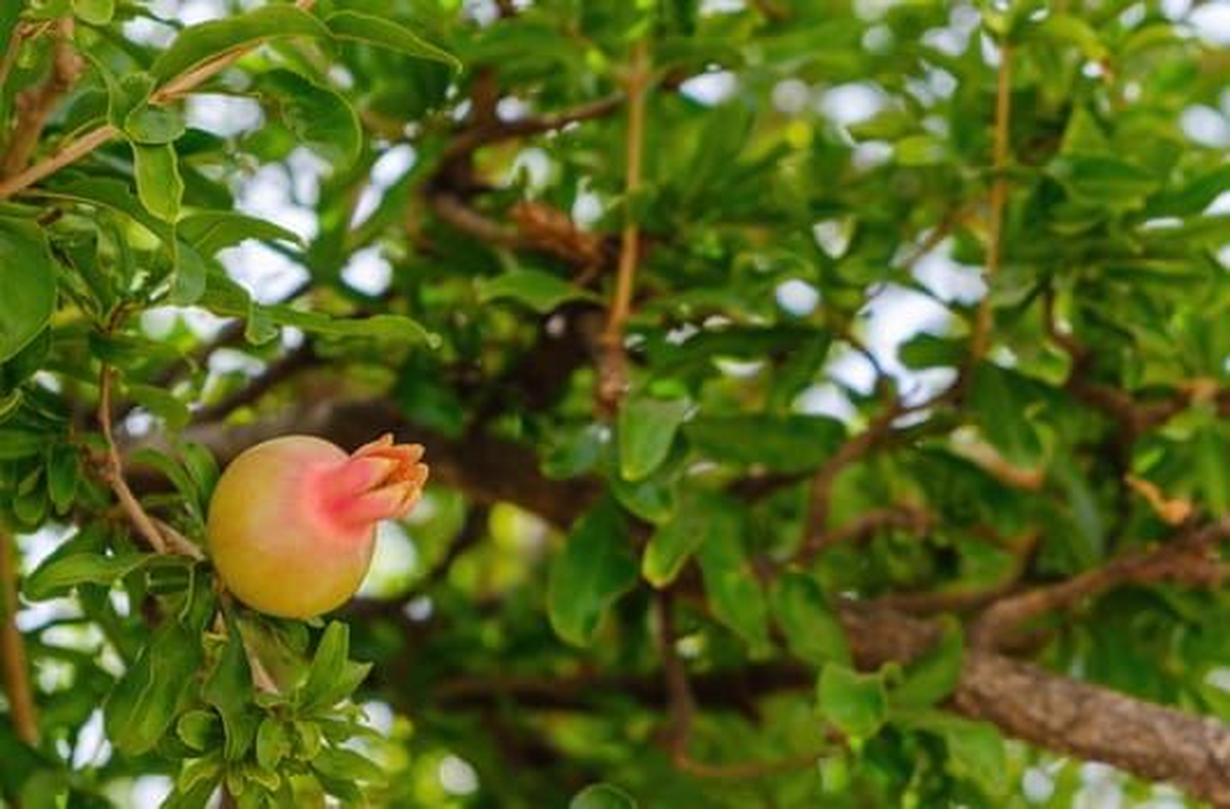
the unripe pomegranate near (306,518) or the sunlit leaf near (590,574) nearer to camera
unripe pomegranate
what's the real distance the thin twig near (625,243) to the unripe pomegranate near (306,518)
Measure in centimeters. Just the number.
31.3
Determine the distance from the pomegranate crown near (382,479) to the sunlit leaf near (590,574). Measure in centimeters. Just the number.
25.9
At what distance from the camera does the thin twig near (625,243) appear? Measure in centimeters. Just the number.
112.6
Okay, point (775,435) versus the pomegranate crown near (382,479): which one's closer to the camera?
pomegranate crown near (382,479)
